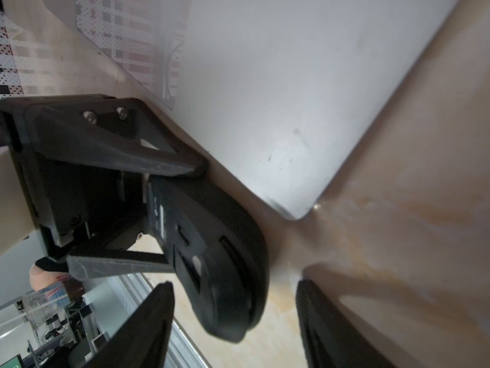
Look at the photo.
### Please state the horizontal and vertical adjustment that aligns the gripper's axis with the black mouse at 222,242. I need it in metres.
0.004 left, 0.030 up

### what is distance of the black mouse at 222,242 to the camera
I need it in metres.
0.083

